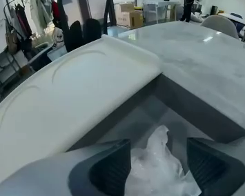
Query: Say which is more distant from the camera: the spot at pixel [88, 70] or the spot at pixel [235, 17].
Result: the spot at pixel [235, 17]
Query: Say whether the spot at pixel [225, 43] sits closer to the lens than the spot at pixel [148, 55] does. True or false?
Result: false
Query: For this image, determine the depth of the spot at pixel [159, 9].
Result: 270.4 cm
Query: Judging from the image, how far is the spot at pixel [148, 55] from the spot at pixel [235, 17]?
Result: 236.5 cm
Query: What is the depth value of the spot at pixel [138, 72]?
Result: 11.2 cm
